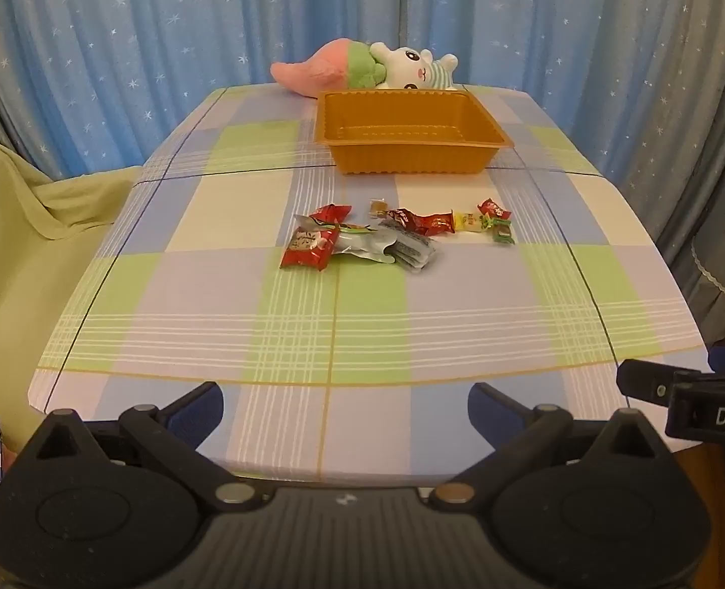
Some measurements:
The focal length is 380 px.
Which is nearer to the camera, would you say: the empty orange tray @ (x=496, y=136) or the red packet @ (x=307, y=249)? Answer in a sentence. The red packet is in front.
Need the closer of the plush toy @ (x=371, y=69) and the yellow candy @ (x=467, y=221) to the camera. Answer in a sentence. It's the yellow candy.
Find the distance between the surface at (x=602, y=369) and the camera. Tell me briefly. 0.319 meters from the camera.
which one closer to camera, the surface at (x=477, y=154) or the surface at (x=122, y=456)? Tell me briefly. The surface at (x=122, y=456), it seems.
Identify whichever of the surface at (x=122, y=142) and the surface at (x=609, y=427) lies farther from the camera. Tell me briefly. The surface at (x=122, y=142), by depth.
